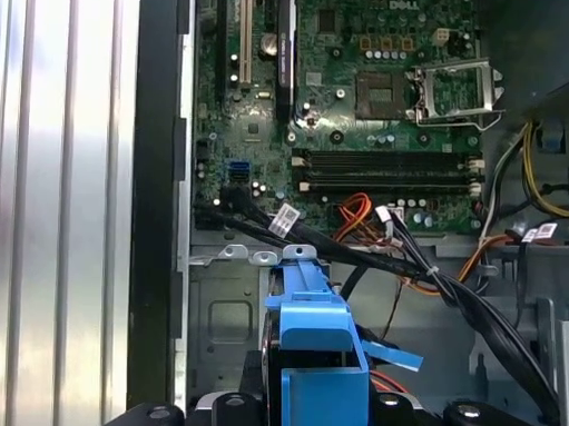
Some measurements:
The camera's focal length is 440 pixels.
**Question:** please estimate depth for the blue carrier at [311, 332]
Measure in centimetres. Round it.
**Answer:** Approximately 12cm

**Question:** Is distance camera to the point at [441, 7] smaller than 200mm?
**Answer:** No

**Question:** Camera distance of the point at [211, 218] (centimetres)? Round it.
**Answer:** Approximately 33cm

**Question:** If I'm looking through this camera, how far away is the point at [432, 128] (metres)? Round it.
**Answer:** Approximately 0.38m

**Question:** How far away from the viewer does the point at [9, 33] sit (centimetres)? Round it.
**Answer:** Approximately 38cm

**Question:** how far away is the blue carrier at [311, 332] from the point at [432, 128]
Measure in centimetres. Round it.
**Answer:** Approximately 31cm

